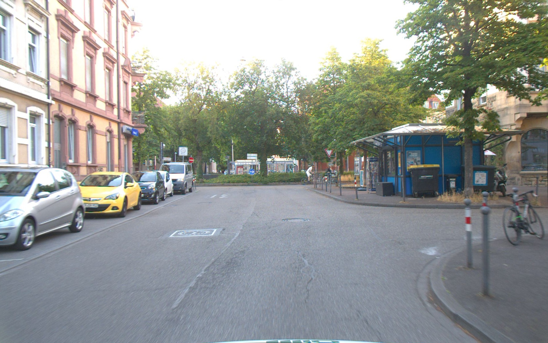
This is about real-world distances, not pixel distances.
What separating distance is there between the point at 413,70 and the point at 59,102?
51.7 ft

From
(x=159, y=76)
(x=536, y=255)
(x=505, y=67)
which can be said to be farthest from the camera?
(x=159, y=76)

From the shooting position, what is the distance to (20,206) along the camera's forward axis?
905cm

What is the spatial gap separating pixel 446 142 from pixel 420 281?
15.1 m

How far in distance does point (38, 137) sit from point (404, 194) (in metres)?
16.1

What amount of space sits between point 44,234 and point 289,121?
3493 centimetres

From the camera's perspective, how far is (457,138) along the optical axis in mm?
20467

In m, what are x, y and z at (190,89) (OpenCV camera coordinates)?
(-8.54, -7.26, 44.59)

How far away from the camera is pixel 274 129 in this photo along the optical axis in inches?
1776

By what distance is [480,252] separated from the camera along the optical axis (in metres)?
8.05

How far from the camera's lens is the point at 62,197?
10702 mm

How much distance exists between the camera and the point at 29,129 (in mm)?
18536

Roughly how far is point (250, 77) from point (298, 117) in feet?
23.8

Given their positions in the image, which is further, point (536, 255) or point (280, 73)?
point (280, 73)

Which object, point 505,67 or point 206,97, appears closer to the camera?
point 505,67

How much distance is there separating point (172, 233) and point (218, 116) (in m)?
40.0

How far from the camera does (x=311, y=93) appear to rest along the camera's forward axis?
49.9 m

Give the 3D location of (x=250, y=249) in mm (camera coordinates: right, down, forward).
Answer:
(-525, 1444, 8626)

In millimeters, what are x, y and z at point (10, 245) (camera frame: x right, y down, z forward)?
(-5082, 1380, 8741)

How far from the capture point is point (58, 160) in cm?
2186

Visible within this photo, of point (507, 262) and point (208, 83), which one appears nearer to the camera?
point (507, 262)

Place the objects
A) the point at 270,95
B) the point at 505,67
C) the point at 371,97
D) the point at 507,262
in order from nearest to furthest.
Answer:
the point at 507,262
the point at 505,67
the point at 371,97
the point at 270,95

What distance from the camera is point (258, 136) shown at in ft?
158
